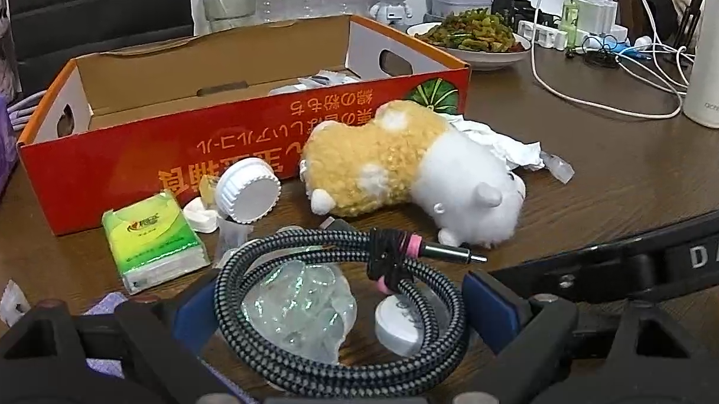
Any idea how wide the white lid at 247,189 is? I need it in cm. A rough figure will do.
around 4 cm
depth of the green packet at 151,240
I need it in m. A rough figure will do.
around 0.23 m
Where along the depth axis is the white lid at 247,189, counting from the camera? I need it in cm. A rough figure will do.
around 26 cm
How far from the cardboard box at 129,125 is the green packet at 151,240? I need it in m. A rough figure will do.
around 0.07 m
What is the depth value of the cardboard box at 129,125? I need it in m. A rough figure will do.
around 0.24 m
